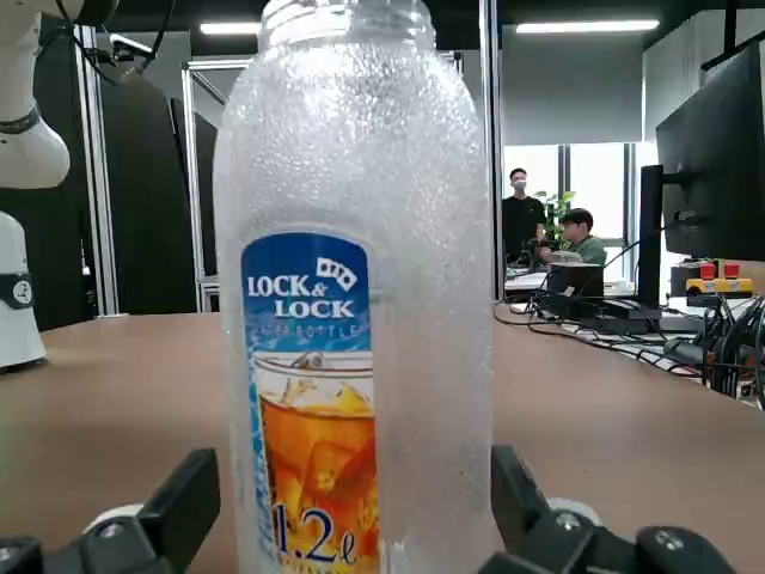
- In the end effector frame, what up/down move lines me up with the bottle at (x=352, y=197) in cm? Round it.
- up by 8 centimeters
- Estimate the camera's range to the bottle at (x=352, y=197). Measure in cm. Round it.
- 12 centimeters
